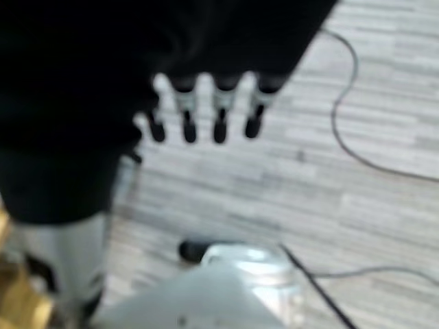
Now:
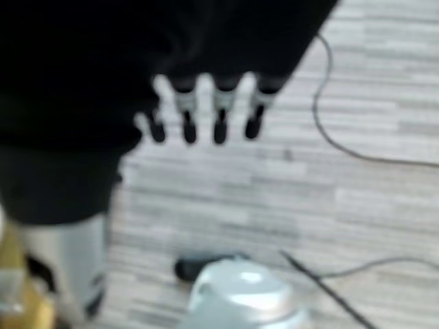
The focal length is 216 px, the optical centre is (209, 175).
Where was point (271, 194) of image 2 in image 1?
[279, 191]
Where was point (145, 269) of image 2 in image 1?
[153, 244]
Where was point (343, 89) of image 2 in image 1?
[365, 98]
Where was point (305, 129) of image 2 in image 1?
[321, 133]
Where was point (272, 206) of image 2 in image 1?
[278, 203]
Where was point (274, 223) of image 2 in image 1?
[278, 219]
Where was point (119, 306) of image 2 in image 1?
[125, 274]
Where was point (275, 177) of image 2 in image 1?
[285, 176]
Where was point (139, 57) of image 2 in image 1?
on the gripper
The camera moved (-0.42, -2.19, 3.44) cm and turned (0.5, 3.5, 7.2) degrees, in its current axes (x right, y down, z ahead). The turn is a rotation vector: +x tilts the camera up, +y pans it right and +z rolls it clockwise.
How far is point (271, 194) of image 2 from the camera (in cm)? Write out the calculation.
Match in image 1: (279, 191)
Lens distortion: small
Without the rotation = (279, 191) rotated by (-0.5, -3.5, -7.2) degrees = (266, 185)
Parallax in y = 185 − 194 = -9 px, too small to triangulate
Depth by eye ≈ 57.1 cm
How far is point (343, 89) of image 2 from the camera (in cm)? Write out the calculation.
Match in image 1: (365, 98)
Lens distortion: small
Without the rotation = (365, 98) rotated by (-0.5, -3.5, -7.2) degrees = (335, 86)
Parallax in x = 335 − 343 = -8 px, too small to triangulate
Depth by eye ≈ 62.0 cm
